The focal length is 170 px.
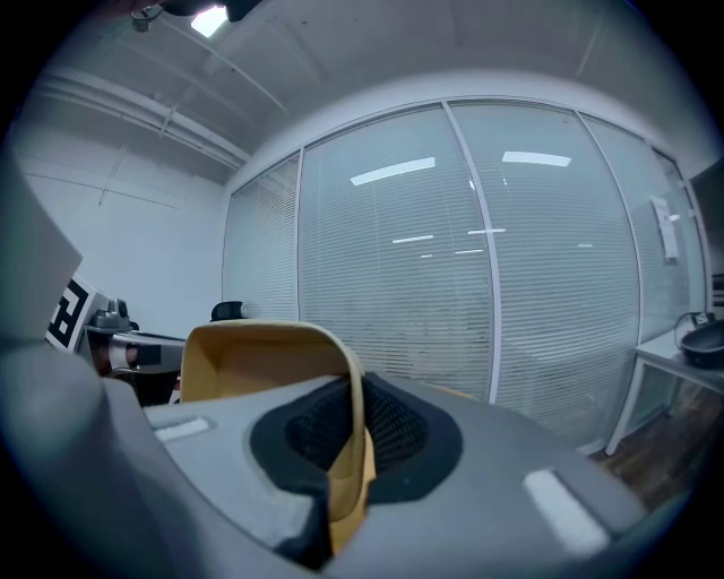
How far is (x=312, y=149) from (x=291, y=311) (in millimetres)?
1219

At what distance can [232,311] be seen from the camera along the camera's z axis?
117.8 centimetres

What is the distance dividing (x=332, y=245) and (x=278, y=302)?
1.799ft

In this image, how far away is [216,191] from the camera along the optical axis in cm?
150.7

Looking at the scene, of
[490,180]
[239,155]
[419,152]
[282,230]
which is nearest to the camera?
[490,180]

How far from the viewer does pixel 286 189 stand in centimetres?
112.4

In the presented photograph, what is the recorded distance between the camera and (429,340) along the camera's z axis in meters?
0.75

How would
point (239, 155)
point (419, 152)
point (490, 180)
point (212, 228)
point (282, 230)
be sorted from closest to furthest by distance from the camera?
point (490, 180) < point (419, 152) < point (282, 230) < point (239, 155) < point (212, 228)

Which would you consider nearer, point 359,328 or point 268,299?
point 359,328

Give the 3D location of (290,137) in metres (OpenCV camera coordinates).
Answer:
(-0.668, -1.361, 1.166)

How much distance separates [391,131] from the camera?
2.777 feet

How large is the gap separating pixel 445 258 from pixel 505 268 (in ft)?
0.91

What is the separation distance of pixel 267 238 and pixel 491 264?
4.688 feet

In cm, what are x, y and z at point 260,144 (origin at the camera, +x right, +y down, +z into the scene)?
(-111.4, -155.2, 133.8)

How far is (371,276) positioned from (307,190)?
30.56 inches

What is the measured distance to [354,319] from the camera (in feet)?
2.94

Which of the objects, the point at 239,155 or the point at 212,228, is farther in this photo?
the point at 212,228

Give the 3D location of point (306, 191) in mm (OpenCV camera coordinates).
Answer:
(-405, -671, 1057)

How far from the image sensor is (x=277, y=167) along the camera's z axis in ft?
3.92

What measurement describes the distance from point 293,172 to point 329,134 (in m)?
0.40

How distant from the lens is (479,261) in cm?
68.0

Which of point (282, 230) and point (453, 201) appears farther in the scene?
point (282, 230)

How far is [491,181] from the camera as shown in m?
0.64
